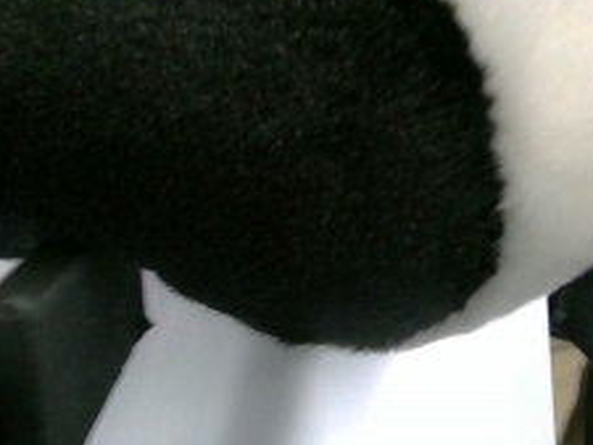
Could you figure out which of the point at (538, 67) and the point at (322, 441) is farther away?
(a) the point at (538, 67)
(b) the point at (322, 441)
(b) the point at (322, 441)
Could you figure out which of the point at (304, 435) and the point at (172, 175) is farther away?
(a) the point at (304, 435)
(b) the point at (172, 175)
(a) the point at (304, 435)
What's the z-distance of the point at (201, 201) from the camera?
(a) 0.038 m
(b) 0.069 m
(b) 0.069 m
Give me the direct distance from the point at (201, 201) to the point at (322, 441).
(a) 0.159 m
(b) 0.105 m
(a) 0.159 m
